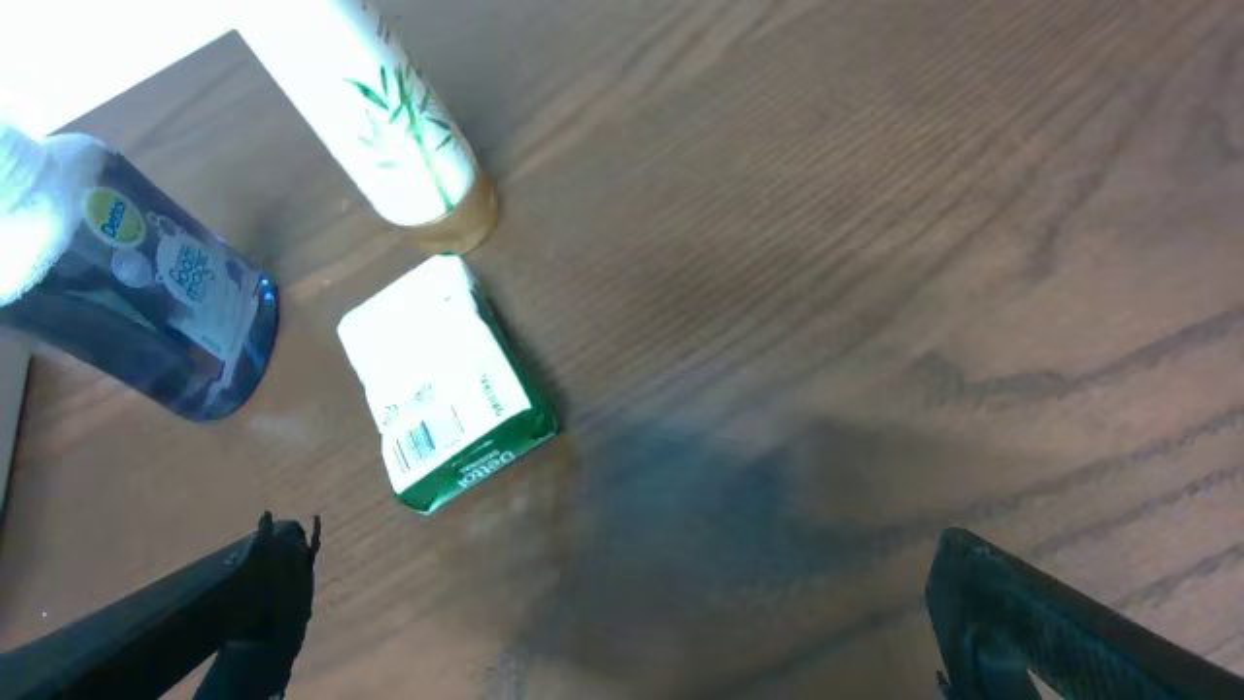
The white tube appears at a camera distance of 23.5 centimetres.
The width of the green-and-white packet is 5.3 centimetres.
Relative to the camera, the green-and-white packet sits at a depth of 21.4 centimetres.
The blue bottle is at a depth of 23.4 centimetres.
